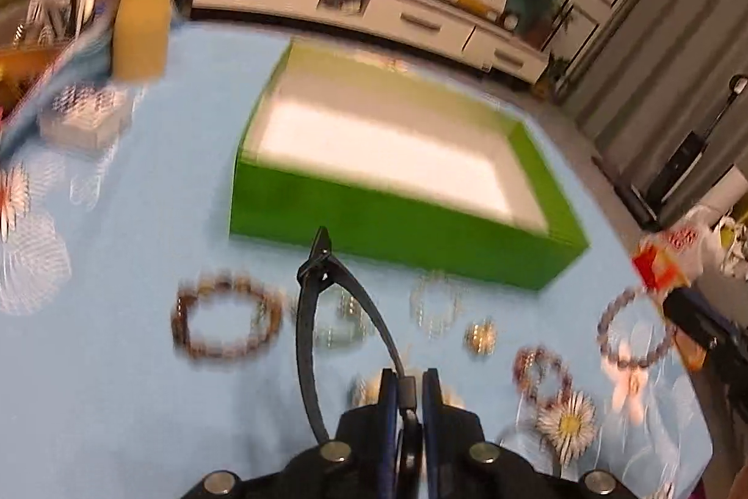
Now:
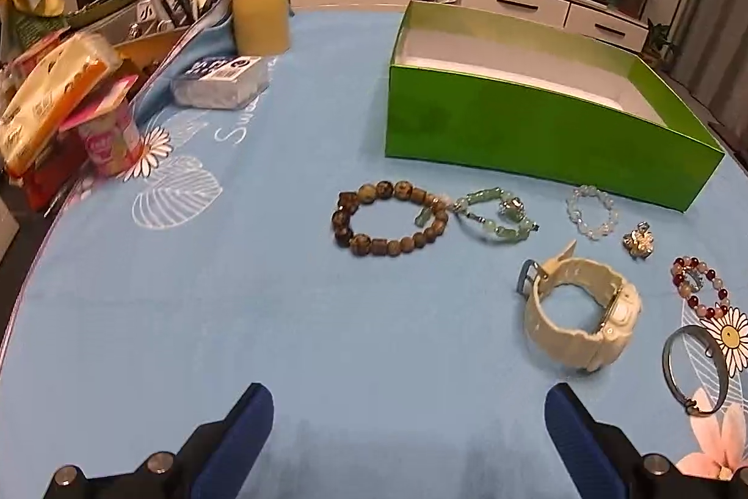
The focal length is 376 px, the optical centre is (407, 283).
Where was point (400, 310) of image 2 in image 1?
[233, 423]
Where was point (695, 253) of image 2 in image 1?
[543, 340]
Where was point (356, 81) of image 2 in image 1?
[218, 129]
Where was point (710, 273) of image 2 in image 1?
[555, 362]
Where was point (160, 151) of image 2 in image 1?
[18, 204]
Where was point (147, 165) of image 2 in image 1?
[5, 222]
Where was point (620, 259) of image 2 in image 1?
[457, 361]
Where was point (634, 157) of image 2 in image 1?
[488, 251]
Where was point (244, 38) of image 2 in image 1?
[120, 59]
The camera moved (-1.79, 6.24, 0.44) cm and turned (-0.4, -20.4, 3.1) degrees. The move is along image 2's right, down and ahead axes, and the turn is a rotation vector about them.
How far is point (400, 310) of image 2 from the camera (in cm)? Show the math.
In image 1: (233, 423)
Lens distortion: too large to triangulate
Estimated depth: about 19.1 cm
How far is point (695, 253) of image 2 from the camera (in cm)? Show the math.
In image 1: (543, 340)
Lens distortion: too large to triangulate
Estimated depth: about 24.3 cm
